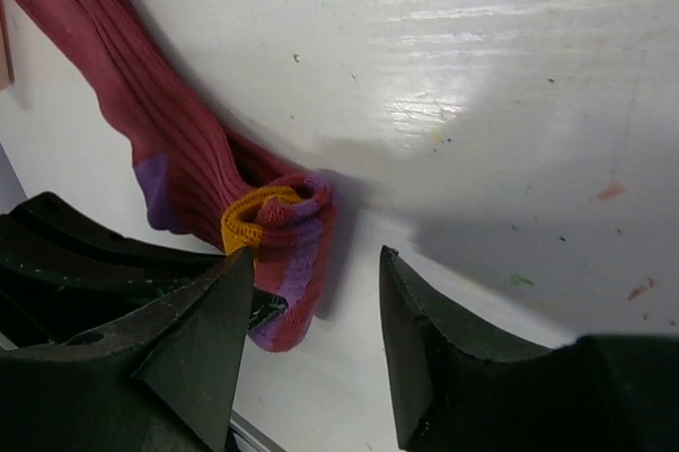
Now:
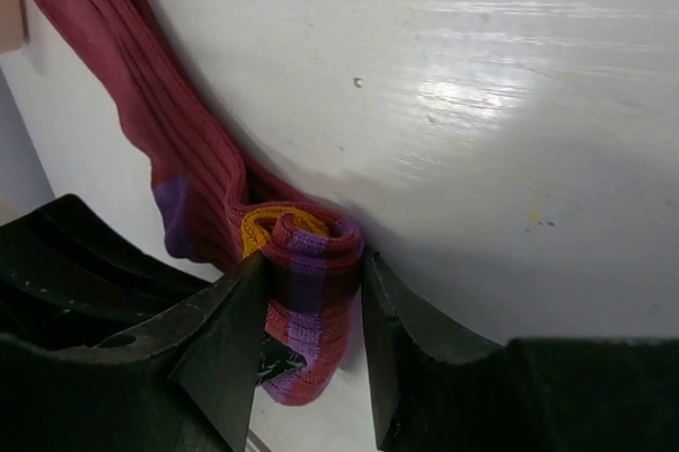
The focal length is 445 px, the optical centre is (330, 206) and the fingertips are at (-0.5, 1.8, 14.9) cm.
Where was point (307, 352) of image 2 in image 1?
[291, 295]
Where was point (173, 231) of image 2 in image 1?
[154, 206]
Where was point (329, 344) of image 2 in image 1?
[311, 285]
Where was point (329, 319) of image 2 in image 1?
[313, 267]
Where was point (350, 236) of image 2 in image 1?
[322, 191]
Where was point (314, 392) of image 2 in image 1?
[298, 333]
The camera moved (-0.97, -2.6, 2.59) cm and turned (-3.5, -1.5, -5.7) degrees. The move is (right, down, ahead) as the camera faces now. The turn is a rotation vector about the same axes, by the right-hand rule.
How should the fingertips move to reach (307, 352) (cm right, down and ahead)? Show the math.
In image 1: (291, 295)
Lens distortion: small
Without the rotation = (291, 295) rotated by (3.5, 1.5, 5.7) degrees = (296, 263)
Disparity in y = 263 − 352 = -89 px
Pixels from centre = 263 − 206 = 57 px
Depth = (focal length × move down − pixels from centre × move ahead) ÷ disparity = (445 × (-2.6) − 57 × 2.59) ÷ (-89) = (-1157 − 147.63) ÷ (-89) = -1304.63 ÷ (-89) = 14.7 cm
Right of the camera = (x − centre x) × depth ÷ focal length = (307 − 330) × 14.7 ÷ 445 = -0.8 cm
Down from the camera = (y − centre y) × depth ÷ focal length = (352 − 206) × 14.7 ÷ 445 = 4.8 cm
Offset = (right, down, depth) − fingertips = (-0.8, 4.8, 14.7) − (-0.5, 1.8, 14.9) = (-0.3, 3.0, -0.2) cm
Would closing now pinch that exact spot? maybe
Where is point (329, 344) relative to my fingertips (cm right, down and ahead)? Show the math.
In image 1: (311, 285)
Lens distortion: small
Without the rotation = (311, 285) rotated by (3.5, 1.5, 5.7) degrees = (316, 256)
Disparity in y = 256 − 344 = -88 px
Pixels from centre = 256 − 206 = 50 px
Depth = (focal length × move down − pixels from centre × move ahead) ÷ disparity = (445 × (-2.6) − 50 × 2.59) ÷ (-88) = (-1157 − 129.5) ÷ (-88) = -1286.5 ÷ (-88) = 14.6 cm
Right of the camera = (x − centre x) × depth ÷ focal length = (329 − 330) × 14.6 ÷ 445 = 0.0 cm
Down from the camera = (y − centre y) × depth ÷ focal length = (344 − 206) × 14.6 ÷ 445 = 4.5 cm
Offset = (right, down, depth) − fingertips = (0.0, 4.5, 14.6) − (-0.5, 1.8, 14.9) = (0.5, 2.7, -0.3) cm
Would closing now pinch that exact spot? maybe
